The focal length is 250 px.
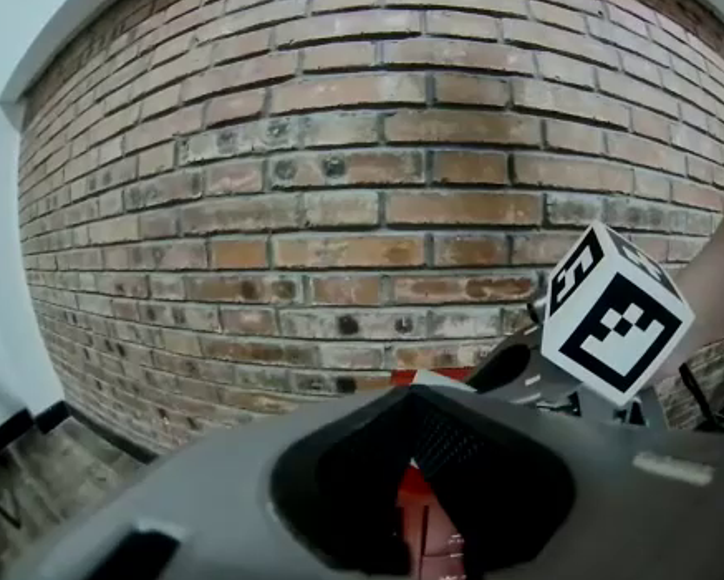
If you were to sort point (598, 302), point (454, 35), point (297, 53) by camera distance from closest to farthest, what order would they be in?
1. point (598, 302)
2. point (454, 35)
3. point (297, 53)

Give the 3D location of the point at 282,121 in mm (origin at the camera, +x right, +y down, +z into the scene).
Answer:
(-127, -249, 327)

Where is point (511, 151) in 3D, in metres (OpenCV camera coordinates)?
(0.208, -0.197, 0.283)

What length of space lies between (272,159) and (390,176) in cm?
18.2

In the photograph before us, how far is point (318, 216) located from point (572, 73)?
470mm

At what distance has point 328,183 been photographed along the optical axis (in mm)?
341

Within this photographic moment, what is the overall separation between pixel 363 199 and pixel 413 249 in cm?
10.1

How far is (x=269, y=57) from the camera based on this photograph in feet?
0.980

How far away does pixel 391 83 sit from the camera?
0.285 metres

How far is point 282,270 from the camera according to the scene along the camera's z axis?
0.393 m

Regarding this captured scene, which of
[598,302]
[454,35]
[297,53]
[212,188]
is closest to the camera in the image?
[598,302]

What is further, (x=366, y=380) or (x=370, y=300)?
(x=366, y=380)

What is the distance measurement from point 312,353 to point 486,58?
0.545 meters

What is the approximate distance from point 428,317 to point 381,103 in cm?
32.4

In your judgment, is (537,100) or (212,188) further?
(212,188)

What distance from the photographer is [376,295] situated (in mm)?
376

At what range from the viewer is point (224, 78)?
1.047ft

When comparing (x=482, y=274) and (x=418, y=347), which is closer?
(x=482, y=274)

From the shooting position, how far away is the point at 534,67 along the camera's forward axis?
0.768 feet

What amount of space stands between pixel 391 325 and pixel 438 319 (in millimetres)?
73

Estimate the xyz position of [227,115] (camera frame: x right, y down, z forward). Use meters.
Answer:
(-0.230, -0.277, 0.336)

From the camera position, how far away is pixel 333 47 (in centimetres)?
28.0

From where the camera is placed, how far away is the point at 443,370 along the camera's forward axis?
1.231ft
